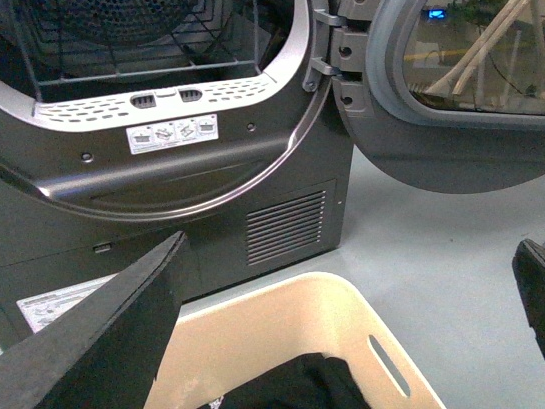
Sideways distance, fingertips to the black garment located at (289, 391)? Left: 3.4 centimeters.
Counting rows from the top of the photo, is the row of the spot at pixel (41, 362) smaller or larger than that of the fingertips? Larger.
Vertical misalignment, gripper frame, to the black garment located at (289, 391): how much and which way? Down: 36.2 centimeters.
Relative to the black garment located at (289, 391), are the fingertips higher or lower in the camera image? Higher.
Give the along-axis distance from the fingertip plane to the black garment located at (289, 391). 18.6 centimeters.
